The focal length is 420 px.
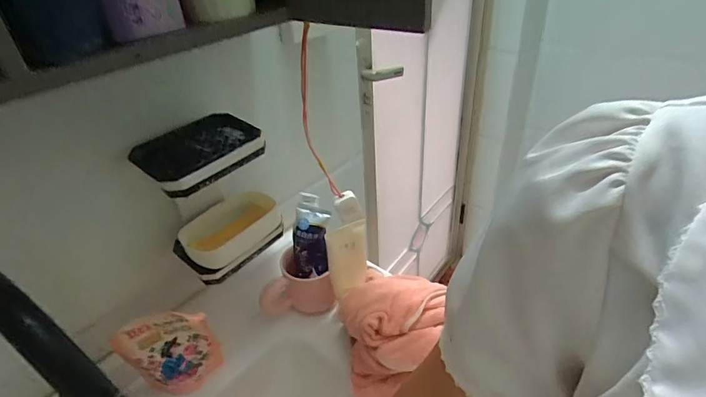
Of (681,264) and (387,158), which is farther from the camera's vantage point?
(387,158)

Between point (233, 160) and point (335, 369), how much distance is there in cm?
33.4

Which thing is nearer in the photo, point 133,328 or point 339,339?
point 133,328

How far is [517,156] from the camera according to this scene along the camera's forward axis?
1449 millimetres

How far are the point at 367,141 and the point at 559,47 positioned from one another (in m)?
0.72

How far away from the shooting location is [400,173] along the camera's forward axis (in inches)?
52.72

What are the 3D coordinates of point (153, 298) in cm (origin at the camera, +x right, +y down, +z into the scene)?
(-26.0, 13.1, 54.7)

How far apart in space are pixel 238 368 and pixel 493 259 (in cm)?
48.3

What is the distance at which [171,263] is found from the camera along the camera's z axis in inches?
21.69

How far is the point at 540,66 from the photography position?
1271 mm

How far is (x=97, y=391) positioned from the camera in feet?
0.84

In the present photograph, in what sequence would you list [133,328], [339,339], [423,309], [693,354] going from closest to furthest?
[693,354] → [133,328] → [423,309] → [339,339]

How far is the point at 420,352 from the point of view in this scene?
495 millimetres

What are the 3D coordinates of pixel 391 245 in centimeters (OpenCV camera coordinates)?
(14.5, 17.6, 159.1)

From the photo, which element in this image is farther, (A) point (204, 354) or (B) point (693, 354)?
(A) point (204, 354)

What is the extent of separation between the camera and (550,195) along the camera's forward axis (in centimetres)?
18.7

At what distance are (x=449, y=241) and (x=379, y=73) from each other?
2.867ft

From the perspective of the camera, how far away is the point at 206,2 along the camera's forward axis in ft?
1.34

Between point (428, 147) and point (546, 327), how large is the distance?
1.18m

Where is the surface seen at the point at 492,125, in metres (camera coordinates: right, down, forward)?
(0.434, -0.227, 1.312)

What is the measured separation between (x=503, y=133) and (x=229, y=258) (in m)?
1.10

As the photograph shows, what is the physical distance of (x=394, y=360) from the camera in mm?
492

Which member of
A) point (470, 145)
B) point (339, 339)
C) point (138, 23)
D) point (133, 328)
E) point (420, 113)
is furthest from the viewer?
point (470, 145)
